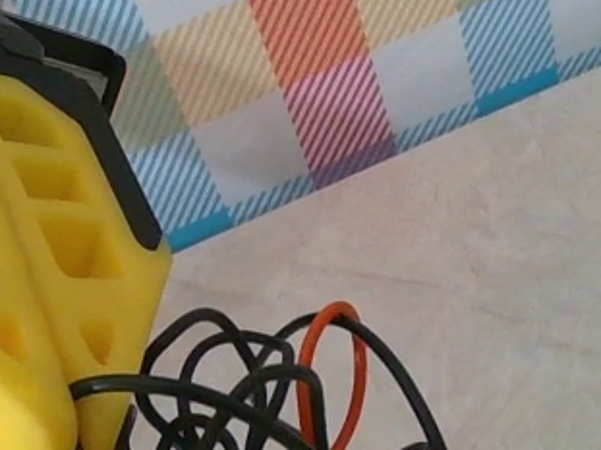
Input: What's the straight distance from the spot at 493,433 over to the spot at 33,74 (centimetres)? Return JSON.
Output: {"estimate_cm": 34.1}
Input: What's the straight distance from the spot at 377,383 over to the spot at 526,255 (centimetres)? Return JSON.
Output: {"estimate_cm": 13.8}
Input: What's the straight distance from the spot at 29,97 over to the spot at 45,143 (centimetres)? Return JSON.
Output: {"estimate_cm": 0.8}
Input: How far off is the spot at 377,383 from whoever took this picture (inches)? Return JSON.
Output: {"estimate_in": 17.8}
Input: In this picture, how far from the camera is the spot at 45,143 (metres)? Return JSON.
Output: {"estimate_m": 0.109}
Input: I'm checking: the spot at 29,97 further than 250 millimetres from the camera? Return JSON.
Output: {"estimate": false}
